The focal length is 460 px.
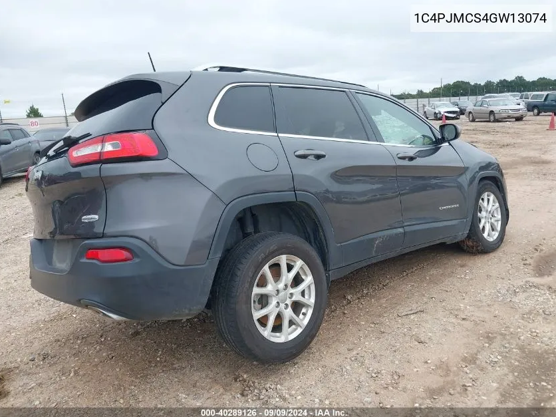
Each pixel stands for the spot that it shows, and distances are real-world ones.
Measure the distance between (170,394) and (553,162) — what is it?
11045 mm

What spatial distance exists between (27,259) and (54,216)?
10.9 ft

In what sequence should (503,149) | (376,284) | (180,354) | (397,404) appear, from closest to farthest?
1. (397,404)
2. (180,354)
3. (376,284)
4. (503,149)

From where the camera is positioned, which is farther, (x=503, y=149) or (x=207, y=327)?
(x=503, y=149)

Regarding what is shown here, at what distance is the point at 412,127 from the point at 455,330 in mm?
1862

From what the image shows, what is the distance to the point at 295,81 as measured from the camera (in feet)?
10.7

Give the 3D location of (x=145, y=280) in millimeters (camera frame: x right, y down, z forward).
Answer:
(-675, 370, 2327)

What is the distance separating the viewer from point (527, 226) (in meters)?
5.58

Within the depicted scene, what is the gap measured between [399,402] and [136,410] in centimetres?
142

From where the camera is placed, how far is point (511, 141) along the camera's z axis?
16003mm

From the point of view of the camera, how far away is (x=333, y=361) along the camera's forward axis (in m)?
2.85

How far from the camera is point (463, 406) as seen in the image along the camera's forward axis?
237 centimetres

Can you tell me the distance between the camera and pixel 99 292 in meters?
2.34

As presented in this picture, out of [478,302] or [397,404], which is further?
[478,302]

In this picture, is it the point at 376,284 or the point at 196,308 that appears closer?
the point at 196,308

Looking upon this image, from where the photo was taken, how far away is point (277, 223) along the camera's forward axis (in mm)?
3039

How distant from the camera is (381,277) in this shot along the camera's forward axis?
4.20m

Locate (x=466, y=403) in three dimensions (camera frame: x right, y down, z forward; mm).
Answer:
(989, 1022, 2391)

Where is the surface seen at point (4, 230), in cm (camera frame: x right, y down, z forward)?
(-416, 33, 692)

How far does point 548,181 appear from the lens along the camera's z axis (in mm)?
8433

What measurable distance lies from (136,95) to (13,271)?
133 inches

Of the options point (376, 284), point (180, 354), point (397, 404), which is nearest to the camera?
point (397, 404)

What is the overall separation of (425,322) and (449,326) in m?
0.16
